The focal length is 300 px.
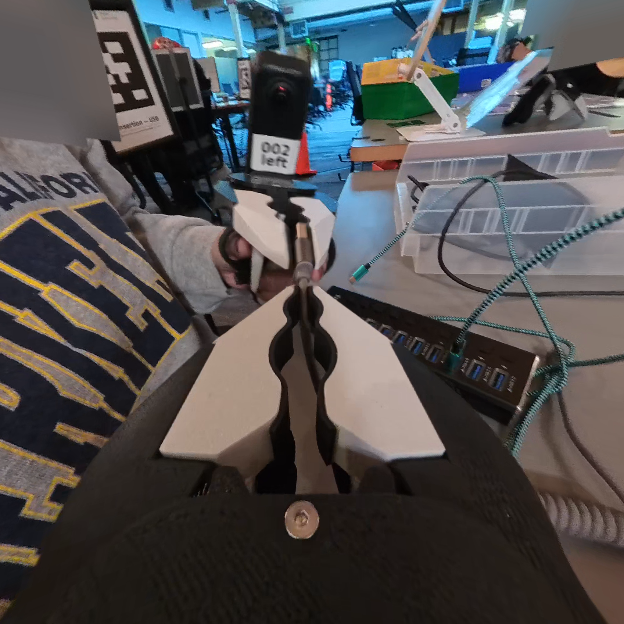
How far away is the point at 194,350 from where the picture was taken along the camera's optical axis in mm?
302

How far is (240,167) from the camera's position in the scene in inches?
142.70

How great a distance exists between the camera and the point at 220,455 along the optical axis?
6.3 cm

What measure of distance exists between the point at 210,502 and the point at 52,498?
17.9 centimetres

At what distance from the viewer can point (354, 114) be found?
9.877ft

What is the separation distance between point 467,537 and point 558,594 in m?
0.01

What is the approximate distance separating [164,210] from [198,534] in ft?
4.75

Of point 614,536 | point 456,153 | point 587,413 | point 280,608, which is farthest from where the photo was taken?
point 456,153

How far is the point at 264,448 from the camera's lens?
0.07 meters

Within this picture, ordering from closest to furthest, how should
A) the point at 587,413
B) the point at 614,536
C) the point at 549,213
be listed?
the point at 614,536 → the point at 587,413 → the point at 549,213

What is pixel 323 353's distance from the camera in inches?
4.03

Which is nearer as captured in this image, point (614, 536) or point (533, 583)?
point (533, 583)

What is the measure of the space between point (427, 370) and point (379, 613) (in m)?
0.06

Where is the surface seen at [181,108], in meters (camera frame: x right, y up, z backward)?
(-0.837, 1.291, -1.871)

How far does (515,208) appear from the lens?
280 millimetres

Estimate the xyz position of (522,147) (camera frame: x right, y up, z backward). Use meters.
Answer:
(0.286, 0.223, -0.415)

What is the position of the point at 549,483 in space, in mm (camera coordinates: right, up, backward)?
(132, -96, -169)

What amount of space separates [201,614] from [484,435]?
63 mm

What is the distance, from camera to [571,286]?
30.5 centimetres

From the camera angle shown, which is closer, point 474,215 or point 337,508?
point 337,508

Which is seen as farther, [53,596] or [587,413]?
[587,413]

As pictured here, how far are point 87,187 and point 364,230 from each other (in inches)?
13.57

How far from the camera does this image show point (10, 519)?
0.471 feet
